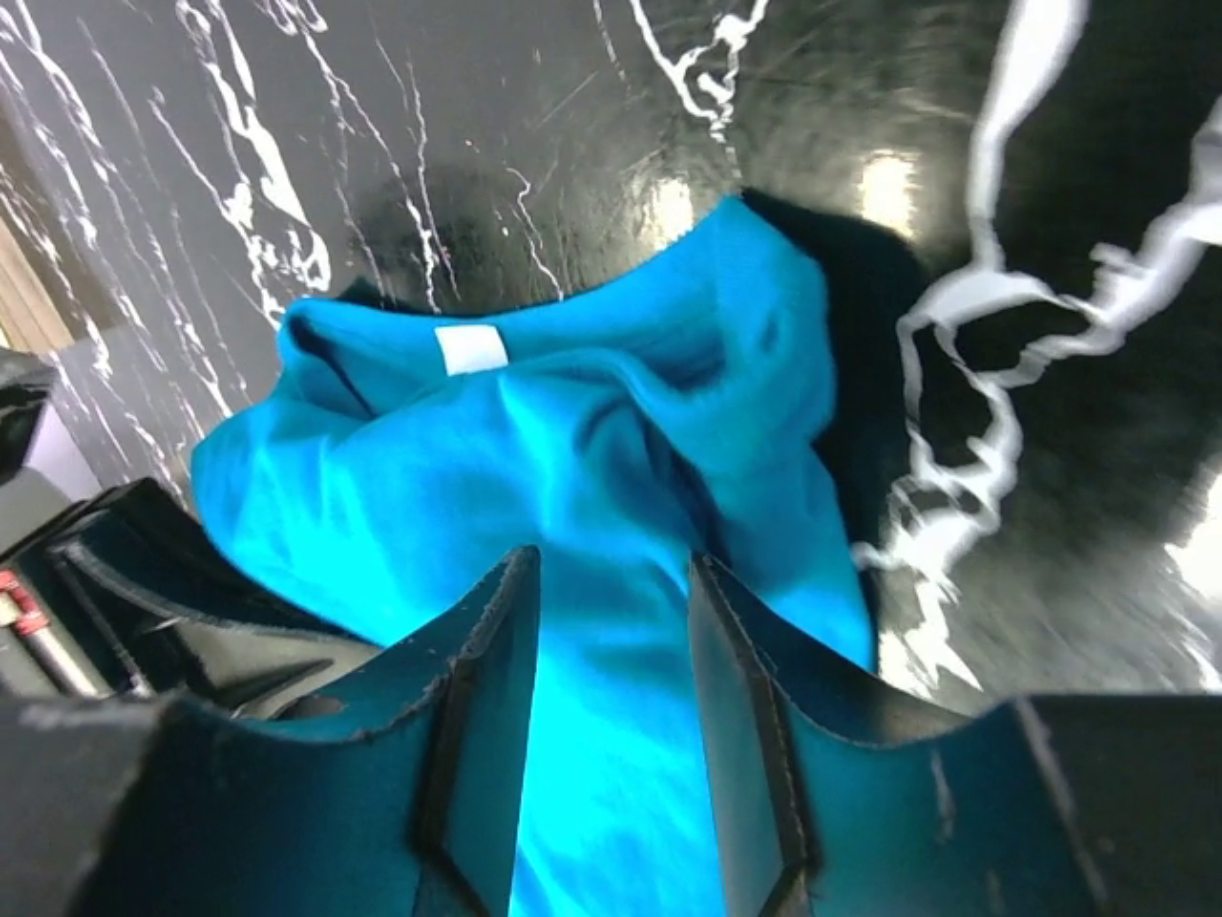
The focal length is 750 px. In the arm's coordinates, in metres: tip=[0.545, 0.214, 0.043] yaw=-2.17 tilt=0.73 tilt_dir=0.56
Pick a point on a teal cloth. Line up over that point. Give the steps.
Teal cloth: at (646, 425)
Where the gripper would land: (621, 555)
Gap right in the picture ≈ -0.002 m
Gap up in the picture ≈ 0.024 m
Picture right, in the arm's axes = (cos(yaw), sin(yaw)) = (cos(-2.17), sin(-2.17)) = (-0.564, -0.826)
Picture up, in the arm's axes = (-sin(yaw), cos(yaw)) = (0.826, -0.564)
Move = gap right × picture right + gap up × picture up = -0.002 × (-0.564, -0.826) + 0.024 × (0.826, -0.564) = (0.021, -0.012) m
Target = tip + move = (0.545, 0.214) + (0.021, -0.012) = (0.566, 0.202) m
Distance to move = √(0.021² + (-0.012)²) = 0.024 m
Lined up before the move (within 0.02 m)? 0.024 ≥ 0.02, so no
